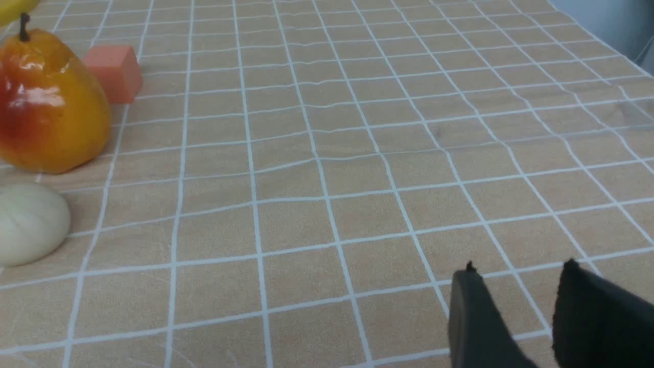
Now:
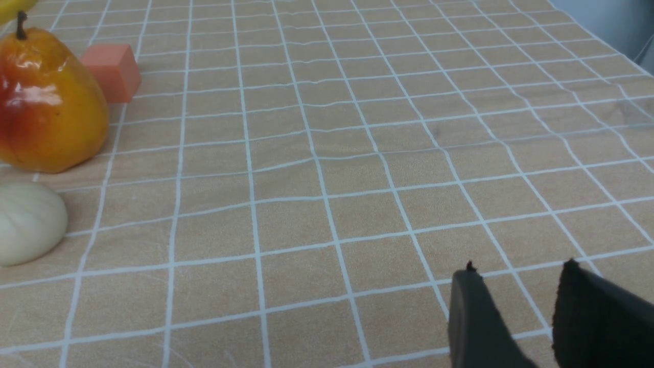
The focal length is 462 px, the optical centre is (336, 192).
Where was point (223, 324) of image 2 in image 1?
[225, 324]
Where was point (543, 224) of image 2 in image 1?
[544, 225]
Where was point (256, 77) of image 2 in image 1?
[258, 78]
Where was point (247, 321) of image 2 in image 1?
[249, 321]
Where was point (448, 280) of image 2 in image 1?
[449, 281]
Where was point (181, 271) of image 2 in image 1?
[183, 271]
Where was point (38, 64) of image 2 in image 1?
[40, 66]
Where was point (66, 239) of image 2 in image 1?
[68, 240]
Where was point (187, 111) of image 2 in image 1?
[189, 112]
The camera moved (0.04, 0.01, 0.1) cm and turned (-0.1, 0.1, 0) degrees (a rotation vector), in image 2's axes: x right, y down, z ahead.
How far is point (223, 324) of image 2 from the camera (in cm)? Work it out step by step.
Match in image 1: (225, 324)
Lens distortion: small
Without the rotation = (225, 324) rotated by (0.1, -0.1, 0) degrees = (224, 323)
Shift in x = 224 - 223 = 1 px, too small to triangulate
Depth by eye: about 23.4 cm
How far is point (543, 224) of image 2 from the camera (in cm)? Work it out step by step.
Match in image 1: (544, 225)
Lens distortion: small
Without the rotation = (544, 225) rotated by (0.1, -0.1, 0) degrees = (543, 224)
Shift in x = 543 - 543 = 0 px, too small to triangulate
Depth by eye: about 28.8 cm
